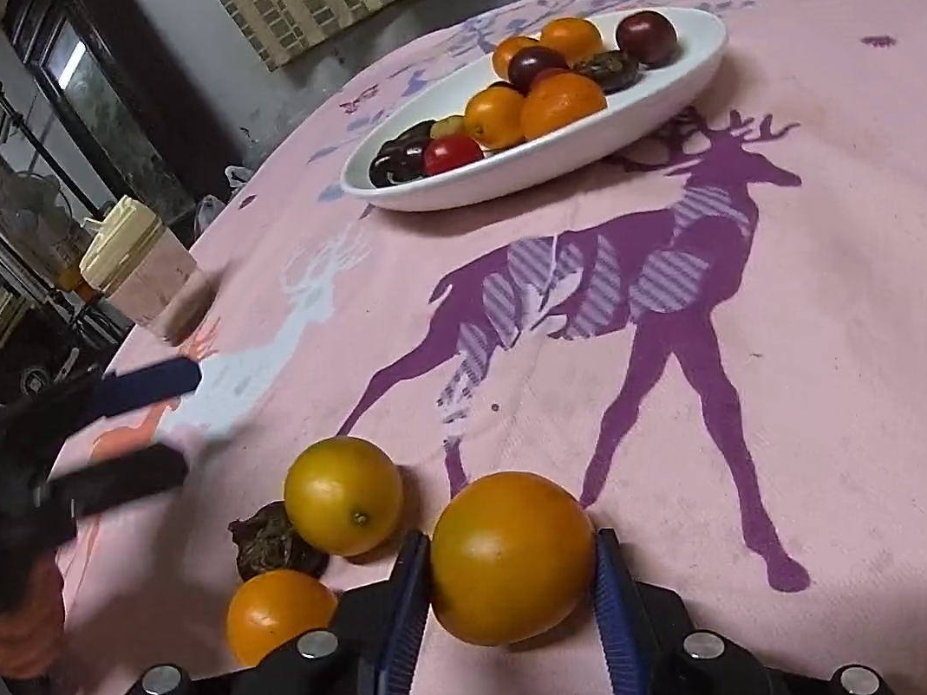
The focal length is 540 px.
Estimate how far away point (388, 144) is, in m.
0.313
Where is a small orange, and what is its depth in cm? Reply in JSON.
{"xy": [559, 99], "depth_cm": 21.9}
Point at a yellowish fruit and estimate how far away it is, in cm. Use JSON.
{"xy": [342, 490], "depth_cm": 14.4}
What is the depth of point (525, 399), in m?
0.175
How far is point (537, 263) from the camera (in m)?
0.212
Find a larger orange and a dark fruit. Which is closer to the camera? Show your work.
Larger orange: pixel (511, 545), depth ≈ 10.6 cm
Dark fruit: pixel (646, 36), depth ≈ 26.2 cm
Compare the depths: 10.6 < 26.2
Closer: larger orange
